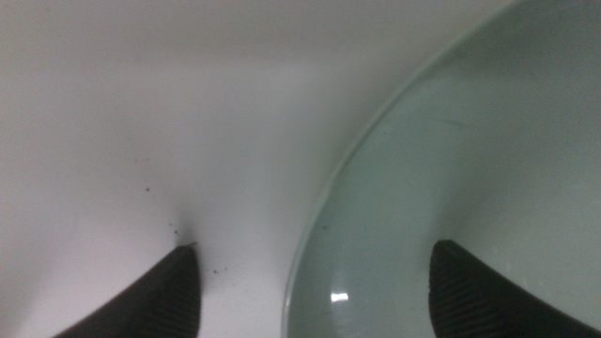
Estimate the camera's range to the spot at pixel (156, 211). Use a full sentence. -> Along the camera's viewing axis, the spot at pixel (156, 211) is 110 mm out.
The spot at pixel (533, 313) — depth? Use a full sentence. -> The distance between the camera and the spot at pixel (533, 313) comes out to 80 mm.
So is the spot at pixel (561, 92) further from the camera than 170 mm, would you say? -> no
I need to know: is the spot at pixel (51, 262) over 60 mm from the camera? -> yes
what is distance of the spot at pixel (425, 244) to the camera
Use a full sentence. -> The distance from the camera to the spot at pixel (425, 244) is 123 mm.
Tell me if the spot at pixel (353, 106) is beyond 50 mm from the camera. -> yes
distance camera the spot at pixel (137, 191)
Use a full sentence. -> The z-distance from the camera to the spot at pixel (137, 191) is 108 mm.
